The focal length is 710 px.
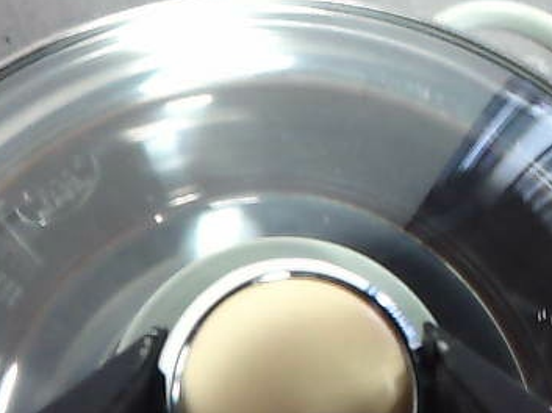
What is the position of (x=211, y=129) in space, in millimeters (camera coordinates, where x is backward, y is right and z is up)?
(-201, -18, 22)

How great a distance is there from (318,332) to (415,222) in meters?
0.11

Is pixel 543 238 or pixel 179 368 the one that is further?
pixel 543 238

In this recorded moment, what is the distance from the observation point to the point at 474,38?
19.6 cm

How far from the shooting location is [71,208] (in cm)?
19.9

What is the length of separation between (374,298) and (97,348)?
0.12 meters

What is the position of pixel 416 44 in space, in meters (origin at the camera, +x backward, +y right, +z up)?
(-0.197, 0.039, 0.045)

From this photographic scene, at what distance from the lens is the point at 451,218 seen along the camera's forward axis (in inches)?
8.14

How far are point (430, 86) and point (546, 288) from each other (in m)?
0.07

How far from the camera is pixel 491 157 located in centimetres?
19.8

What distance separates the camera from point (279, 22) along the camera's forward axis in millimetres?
197

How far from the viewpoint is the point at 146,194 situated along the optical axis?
0.20m

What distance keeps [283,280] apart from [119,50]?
0.11m

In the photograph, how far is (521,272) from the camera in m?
0.20

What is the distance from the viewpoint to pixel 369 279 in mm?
143

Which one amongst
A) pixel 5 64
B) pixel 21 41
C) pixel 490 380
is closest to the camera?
pixel 490 380

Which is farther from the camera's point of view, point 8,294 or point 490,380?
point 8,294

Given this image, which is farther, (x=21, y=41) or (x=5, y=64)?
(x=21, y=41)

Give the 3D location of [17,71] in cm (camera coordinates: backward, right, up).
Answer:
(-19.1, -6.9, 3.6)

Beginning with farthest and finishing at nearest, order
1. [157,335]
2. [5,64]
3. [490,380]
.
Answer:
[5,64]
[157,335]
[490,380]

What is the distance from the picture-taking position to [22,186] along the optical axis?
19.4 cm

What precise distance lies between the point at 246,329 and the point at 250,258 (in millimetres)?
35

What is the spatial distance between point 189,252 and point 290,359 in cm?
10.2
